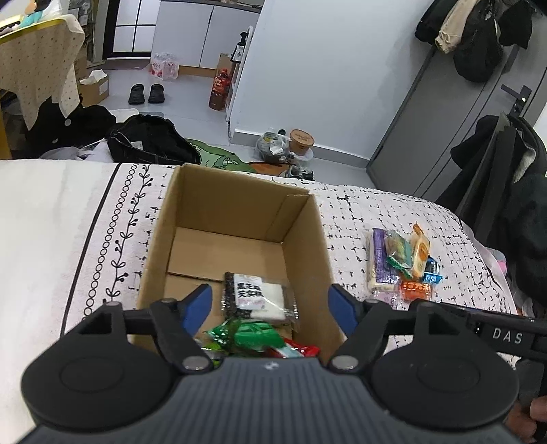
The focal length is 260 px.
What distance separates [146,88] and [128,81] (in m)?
0.285

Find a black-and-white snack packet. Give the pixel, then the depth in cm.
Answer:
(256, 295), 24.8 cm

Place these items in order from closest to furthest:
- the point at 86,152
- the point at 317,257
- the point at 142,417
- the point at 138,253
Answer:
the point at 142,417 → the point at 317,257 → the point at 138,253 → the point at 86,152

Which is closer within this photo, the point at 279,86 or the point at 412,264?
the point at 412,264

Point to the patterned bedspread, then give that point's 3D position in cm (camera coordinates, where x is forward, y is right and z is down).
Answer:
(359,212), at (44.7, 16.3, -3.0)

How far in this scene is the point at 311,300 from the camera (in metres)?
0.243

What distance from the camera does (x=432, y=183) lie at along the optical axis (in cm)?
110.5

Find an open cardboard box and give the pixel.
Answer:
(304, 246)

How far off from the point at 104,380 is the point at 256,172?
121.7 centimetres

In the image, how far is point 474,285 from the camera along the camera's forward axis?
0.409m

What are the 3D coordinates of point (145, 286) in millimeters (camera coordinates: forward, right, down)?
(161, -88, 41)

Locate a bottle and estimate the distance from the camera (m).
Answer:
(219, 91), 1.475 m

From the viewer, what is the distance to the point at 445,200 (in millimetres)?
727

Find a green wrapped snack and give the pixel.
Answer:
(253, 333)

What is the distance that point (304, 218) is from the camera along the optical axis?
0.959 feet

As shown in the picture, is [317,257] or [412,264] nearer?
[317,257]

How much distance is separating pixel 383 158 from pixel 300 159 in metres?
0.597

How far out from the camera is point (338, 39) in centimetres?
99.3

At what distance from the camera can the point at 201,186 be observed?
27.4cm

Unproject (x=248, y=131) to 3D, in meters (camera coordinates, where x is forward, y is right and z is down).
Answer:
(1.373, -0.126, -0.552)

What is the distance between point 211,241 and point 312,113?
1254mm

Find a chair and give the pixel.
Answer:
[506,205]

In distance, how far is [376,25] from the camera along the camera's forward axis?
0.907 meters
